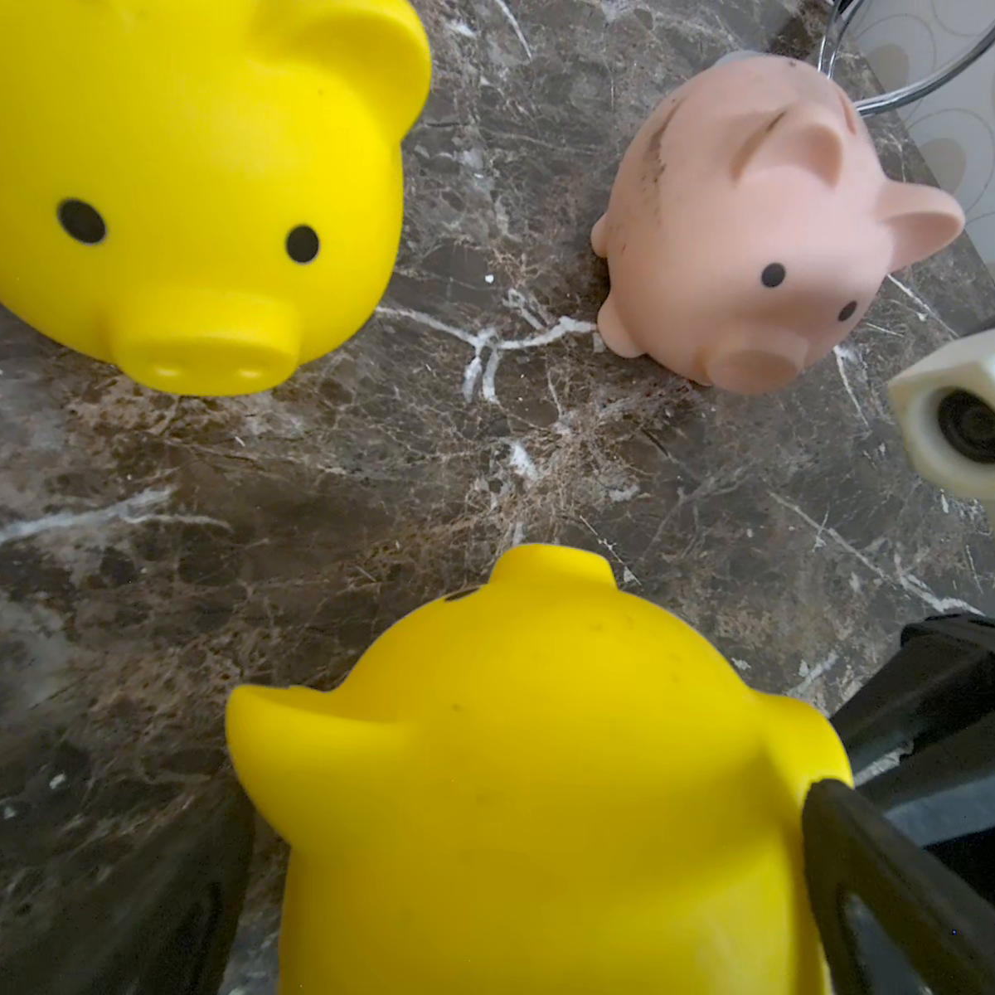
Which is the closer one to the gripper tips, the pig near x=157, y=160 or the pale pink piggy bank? That would be the pig.
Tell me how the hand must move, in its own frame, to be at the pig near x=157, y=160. Move the gripper 6.4 cm left, 9.3 cm up and 4.9 cm forward.
